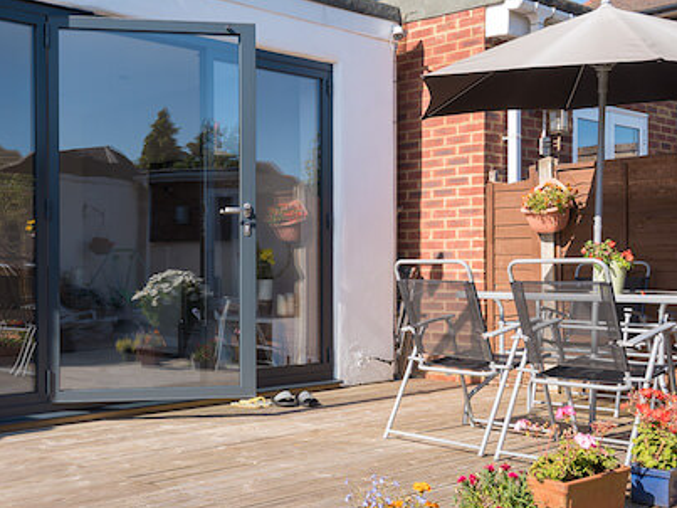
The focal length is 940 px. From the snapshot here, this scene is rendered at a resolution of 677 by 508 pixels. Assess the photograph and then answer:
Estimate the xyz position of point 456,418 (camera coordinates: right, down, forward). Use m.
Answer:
(0.63, 0.91, 5.33)

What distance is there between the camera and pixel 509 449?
438 centimetres

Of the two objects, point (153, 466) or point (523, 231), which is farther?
point (523, 231)

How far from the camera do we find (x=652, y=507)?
11.5ft

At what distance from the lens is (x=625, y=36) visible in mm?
5023

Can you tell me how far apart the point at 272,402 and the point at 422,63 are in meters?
2.91

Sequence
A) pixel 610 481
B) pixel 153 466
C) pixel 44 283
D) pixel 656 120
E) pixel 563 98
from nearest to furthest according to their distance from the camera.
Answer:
1. pixel 610 481
2. pixel 153 466
3. pixel 44 283
4. pixel 563 98
5. pixel 656 120

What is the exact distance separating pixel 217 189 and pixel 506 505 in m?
3.15

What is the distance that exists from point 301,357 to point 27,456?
8.68 ft

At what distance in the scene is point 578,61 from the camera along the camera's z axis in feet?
16.0

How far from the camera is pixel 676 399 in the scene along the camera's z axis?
389cm

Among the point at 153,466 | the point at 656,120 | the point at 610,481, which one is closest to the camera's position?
the point at 610,481

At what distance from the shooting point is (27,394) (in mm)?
4893

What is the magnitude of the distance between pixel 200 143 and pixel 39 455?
7.16 ft

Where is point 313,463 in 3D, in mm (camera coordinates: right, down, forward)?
(-114, 908, 4096)

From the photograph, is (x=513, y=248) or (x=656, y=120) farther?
(x=656, y=120)

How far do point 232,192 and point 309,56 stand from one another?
4.45 feet

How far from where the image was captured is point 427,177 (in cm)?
715

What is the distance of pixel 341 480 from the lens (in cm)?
379

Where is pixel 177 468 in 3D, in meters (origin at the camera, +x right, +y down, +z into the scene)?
(-0.68, 0.90, 3.91)

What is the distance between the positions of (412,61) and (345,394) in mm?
2596

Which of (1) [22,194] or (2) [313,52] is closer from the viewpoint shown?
(1) [22,194]

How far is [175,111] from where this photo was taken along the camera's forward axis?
5.47 m
